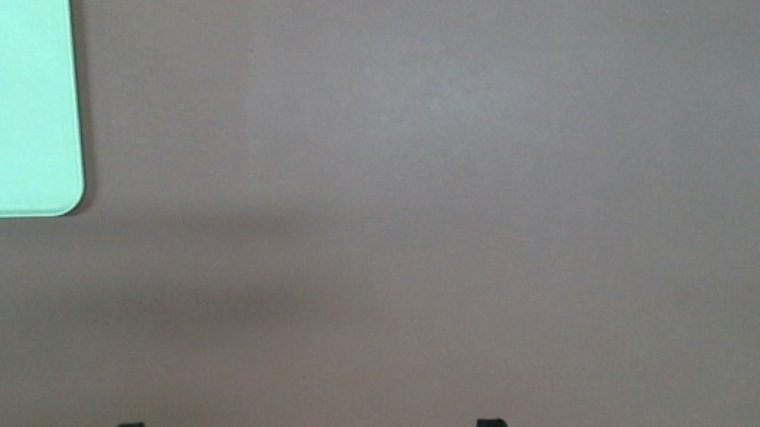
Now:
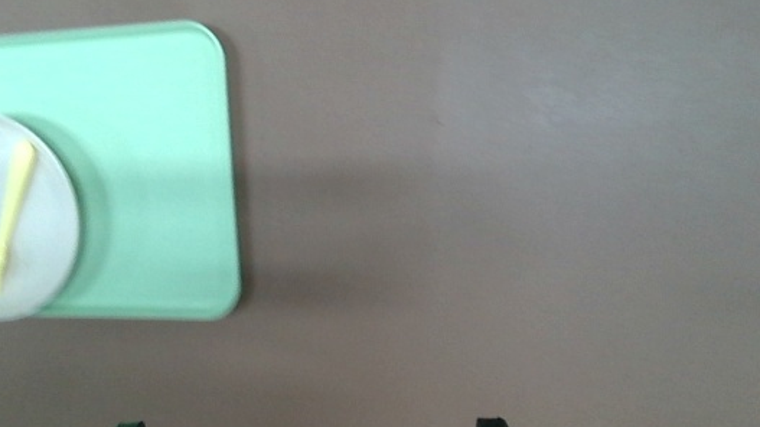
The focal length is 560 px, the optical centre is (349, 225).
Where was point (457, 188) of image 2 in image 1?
[266, 102]
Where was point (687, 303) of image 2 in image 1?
[439, 193]
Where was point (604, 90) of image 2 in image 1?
[375, 27]
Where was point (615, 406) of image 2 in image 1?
[390, 276]
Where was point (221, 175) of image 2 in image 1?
[65, 89]
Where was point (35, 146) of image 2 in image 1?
out of view
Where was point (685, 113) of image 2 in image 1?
[433, 47]
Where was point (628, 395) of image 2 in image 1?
[400, 268]
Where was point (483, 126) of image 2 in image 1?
[285, 52]
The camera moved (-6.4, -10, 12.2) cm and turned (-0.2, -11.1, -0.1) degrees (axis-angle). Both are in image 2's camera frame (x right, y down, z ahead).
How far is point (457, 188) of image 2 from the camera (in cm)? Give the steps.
Same point in image 1: (266, 102)
Lens distortion: small
With the camera's turn undone = (266, 102) rotated by (0.2, 11.1, 0.1) degrees = (375, 101)
Parallax in y = 101 - 188 = -87 px
Pixels from centre = 101 - 225 = -124 px
Depth = (focal length · move down - pixels from centre · move ahead) / parallax = (560 · (-10) - (-124) · 12.2) / (-87) = (-5600 - (-1512.8)) / (-87) = -4087.2 / (-87) = 47.0 cm
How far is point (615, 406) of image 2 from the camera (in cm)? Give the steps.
Same point in image 1: (390, 276)
Lens distortion: small
With the camera's turn undone = (390, 276) rotated by (0.2, 11.1, 0.1) degrees = (502, 276)
Parallax in y = 276 - 406 = -130 px
Pixels from centre = 276 - 225 = 51 px
Depth = (focal length · move down - pixels from centre · move ahead) / parallax = (560 · (-10) - 51 · 12.2) / (-130) = (-5600 - 622.2) / (-130) = -6222.2 / (-130) = 47.9 cm
